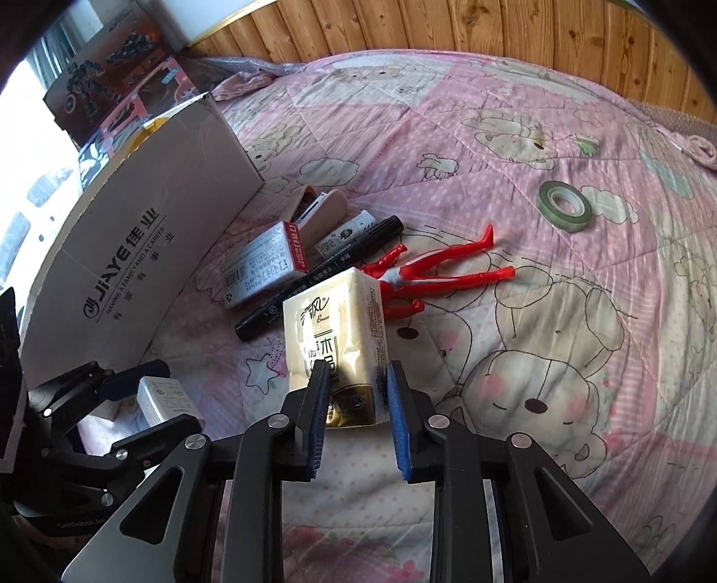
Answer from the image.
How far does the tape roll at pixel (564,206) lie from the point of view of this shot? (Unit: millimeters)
164 mm
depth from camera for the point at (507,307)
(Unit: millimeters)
146 mm
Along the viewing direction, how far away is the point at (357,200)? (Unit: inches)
8.5 in
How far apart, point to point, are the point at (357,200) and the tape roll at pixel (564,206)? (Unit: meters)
0.172 m
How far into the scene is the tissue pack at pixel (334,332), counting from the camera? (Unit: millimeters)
129 mm
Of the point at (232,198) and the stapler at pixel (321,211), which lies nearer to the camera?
the stapler at pixel (321,211)
